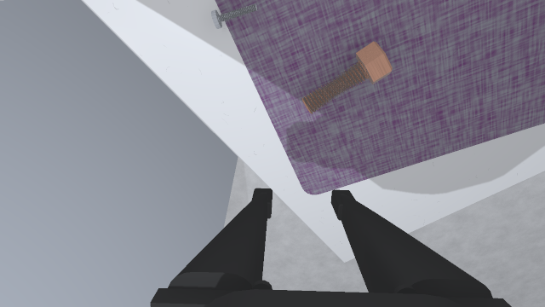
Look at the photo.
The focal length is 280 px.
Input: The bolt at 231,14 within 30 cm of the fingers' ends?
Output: Yes.
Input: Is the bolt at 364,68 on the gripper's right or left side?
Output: Right.
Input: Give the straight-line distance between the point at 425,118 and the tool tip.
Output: ~15.5 cm.
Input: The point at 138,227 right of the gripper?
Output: No.
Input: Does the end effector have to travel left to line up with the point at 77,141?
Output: Yes.
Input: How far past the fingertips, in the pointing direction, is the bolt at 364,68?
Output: ~6.5 cm.
